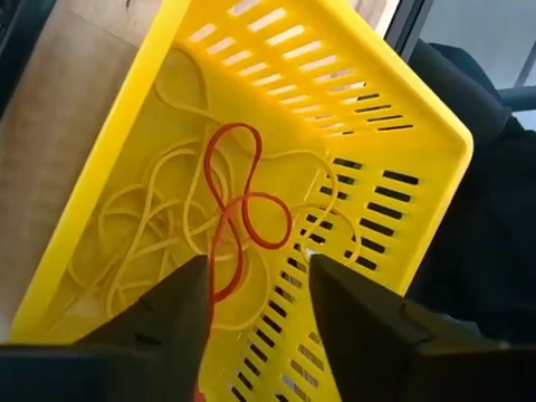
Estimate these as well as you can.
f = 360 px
Can you tell how far the yellow basket near column 427, row 145 is from the camera?

12.4 cm.

How much should the hand move up or down, in its own frame, to line up with the yellow basket near column 427, row 145?

Up 3.2 cm.

left or right of the jaws: the yellow basket near column 427, row 145

Right.

